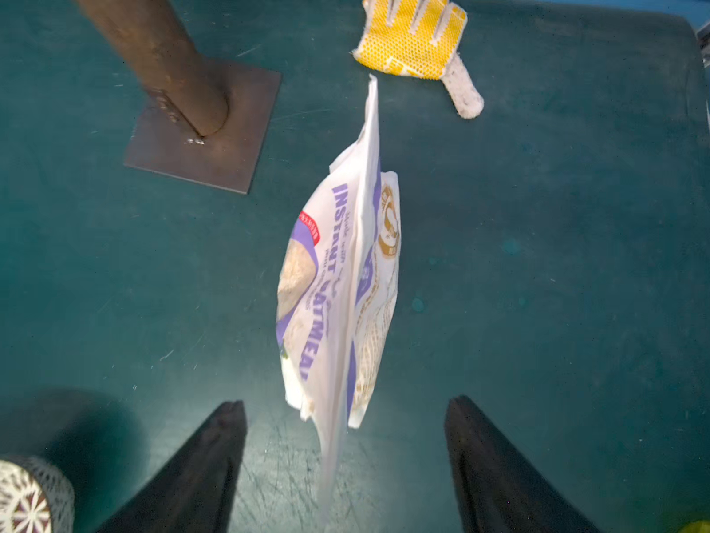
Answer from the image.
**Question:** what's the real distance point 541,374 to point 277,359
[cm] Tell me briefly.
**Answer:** Approximately 26.5 cm.

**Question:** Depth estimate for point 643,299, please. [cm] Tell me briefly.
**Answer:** Depth: 33.9 cm.

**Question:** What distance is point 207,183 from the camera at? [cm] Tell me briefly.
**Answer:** Somewhere near 31.9 cm.

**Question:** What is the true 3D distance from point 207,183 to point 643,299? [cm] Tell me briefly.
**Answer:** Close to 48.4 cm.

